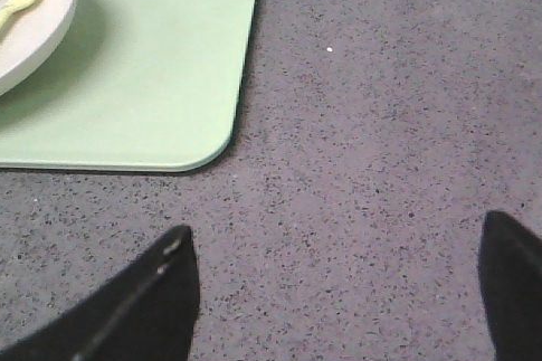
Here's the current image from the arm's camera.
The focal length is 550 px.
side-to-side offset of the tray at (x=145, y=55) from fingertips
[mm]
154 left
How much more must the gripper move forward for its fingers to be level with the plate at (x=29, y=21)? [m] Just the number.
0.354
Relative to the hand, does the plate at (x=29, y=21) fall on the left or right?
left
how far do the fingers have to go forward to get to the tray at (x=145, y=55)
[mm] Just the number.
327
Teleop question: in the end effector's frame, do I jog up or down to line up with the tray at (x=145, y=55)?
down
